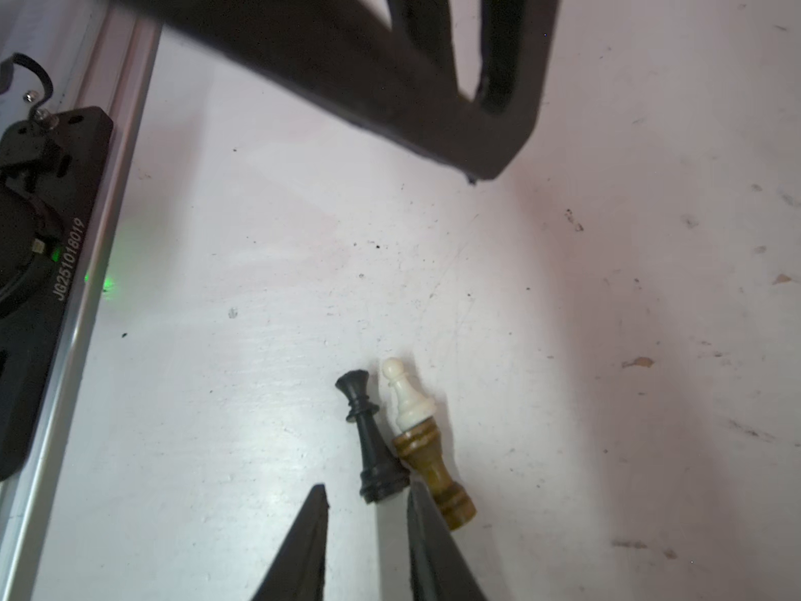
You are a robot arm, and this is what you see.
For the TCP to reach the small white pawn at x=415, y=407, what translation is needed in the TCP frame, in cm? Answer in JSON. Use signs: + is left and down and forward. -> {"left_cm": -1.5, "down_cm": -0.3, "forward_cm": 3.2}
